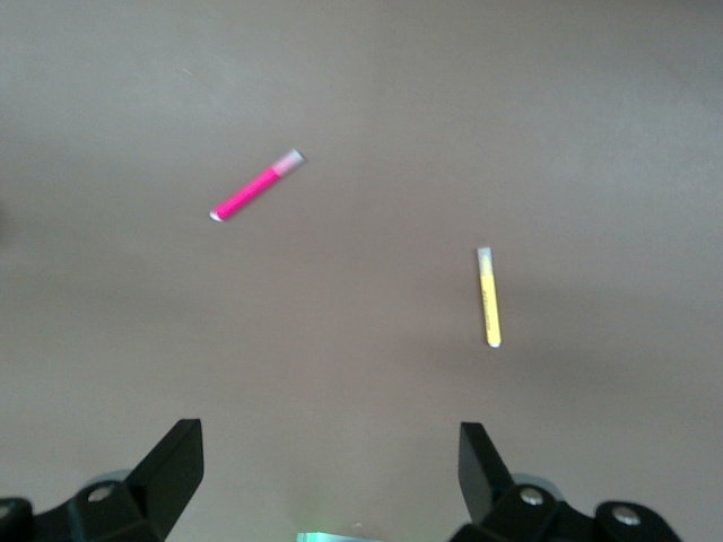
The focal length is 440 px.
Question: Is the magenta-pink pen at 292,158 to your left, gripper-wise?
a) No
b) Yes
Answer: b

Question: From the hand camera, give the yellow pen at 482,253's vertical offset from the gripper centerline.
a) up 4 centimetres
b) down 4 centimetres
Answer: a

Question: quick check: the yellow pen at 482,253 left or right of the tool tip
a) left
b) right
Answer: b

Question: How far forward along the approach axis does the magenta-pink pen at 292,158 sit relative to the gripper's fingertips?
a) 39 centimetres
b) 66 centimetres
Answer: a

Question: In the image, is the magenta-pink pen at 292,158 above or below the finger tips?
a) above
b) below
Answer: a

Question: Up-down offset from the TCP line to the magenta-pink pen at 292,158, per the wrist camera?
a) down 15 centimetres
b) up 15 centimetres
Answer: b

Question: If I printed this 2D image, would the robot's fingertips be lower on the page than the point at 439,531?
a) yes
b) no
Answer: b

